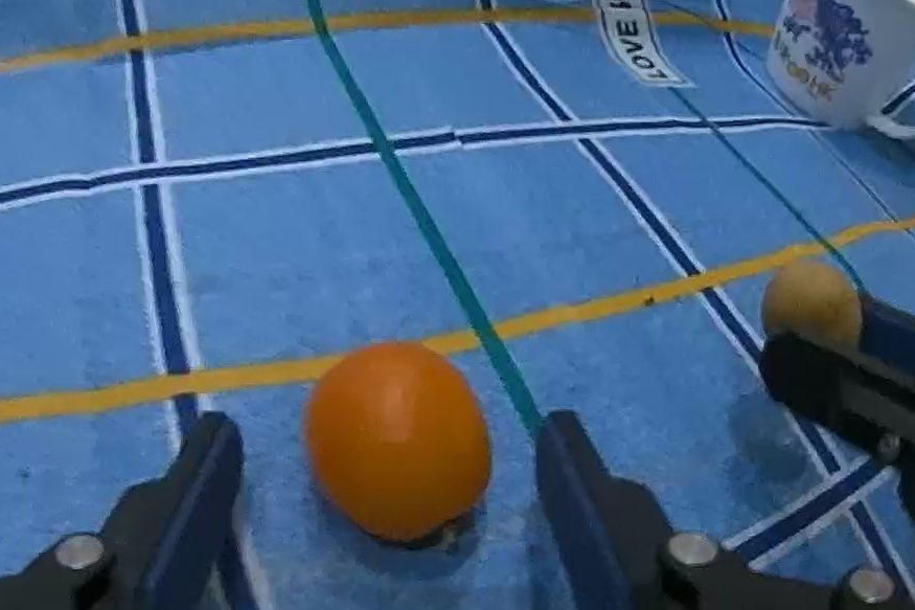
What's the grasp width for the orange at (392,424), in m? 0.035 m
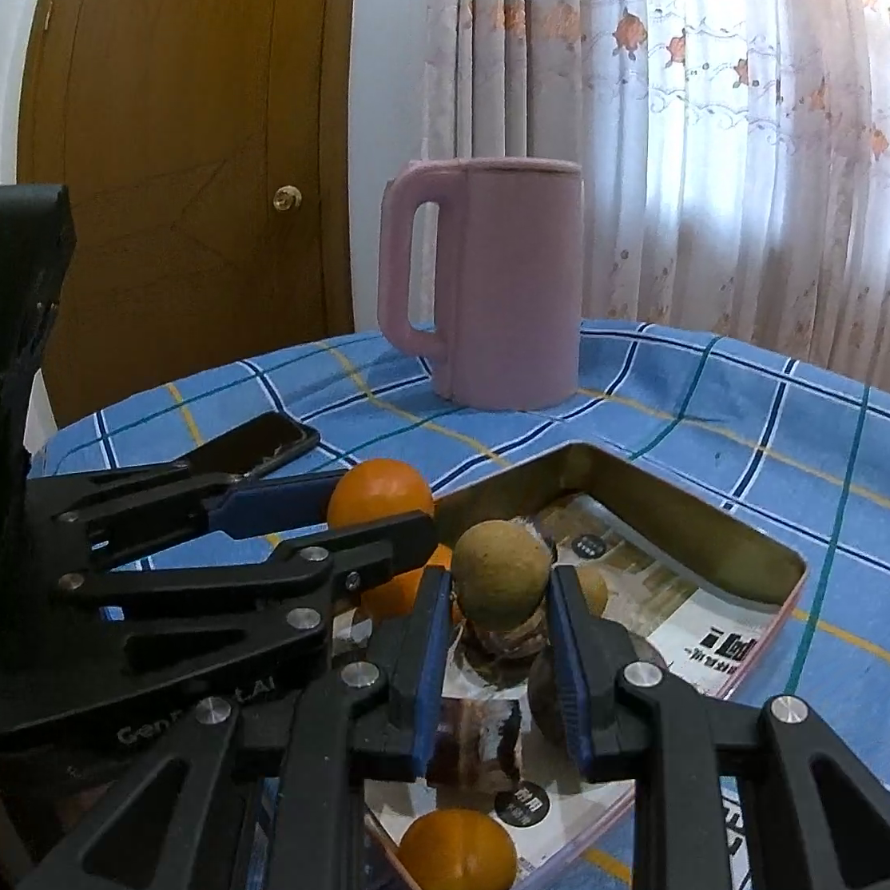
What's the grasp width for the small brownish-green fruit at (499,565), in m? 0.023 m
